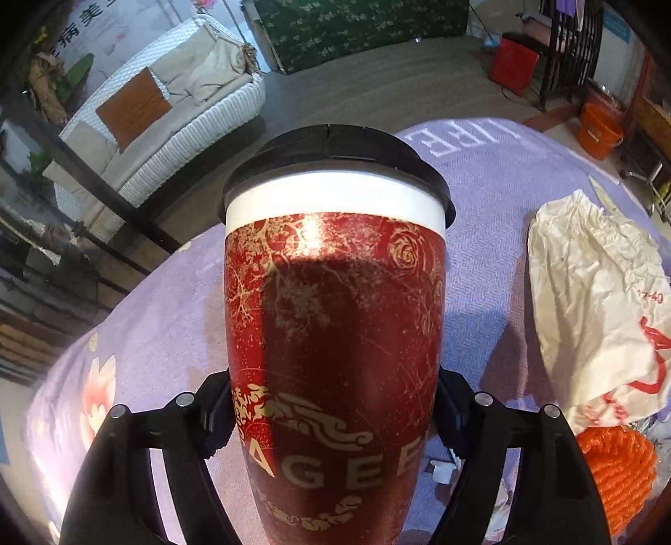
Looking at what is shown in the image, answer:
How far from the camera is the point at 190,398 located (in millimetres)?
75

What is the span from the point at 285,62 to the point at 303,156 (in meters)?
1.993

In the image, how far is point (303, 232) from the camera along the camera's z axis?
0.226 feet

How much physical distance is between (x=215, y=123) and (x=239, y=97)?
13.8 cm

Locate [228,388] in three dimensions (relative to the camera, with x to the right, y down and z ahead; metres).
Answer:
(-0.042, 0.045, 0.087)

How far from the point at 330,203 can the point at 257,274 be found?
2.9 cm

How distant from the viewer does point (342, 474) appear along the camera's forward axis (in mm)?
64

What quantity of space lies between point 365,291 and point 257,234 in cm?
3.5

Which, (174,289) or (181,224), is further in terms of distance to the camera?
(181,224)

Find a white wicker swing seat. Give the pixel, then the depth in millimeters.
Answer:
(167, 121), 794 millimeters

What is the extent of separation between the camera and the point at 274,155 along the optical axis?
7.3 cm

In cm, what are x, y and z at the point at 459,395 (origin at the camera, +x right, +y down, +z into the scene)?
(4.7, 4.6, 8.1)

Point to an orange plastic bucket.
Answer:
(599, 131)

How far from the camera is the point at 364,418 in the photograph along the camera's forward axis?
6.5cm

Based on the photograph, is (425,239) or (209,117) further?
(209,117)

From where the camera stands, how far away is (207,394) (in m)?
0.080

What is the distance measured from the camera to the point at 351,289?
6.7 centimetres

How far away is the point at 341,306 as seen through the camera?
6.6cm

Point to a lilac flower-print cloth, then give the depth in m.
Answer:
(483,235), 0.149 m
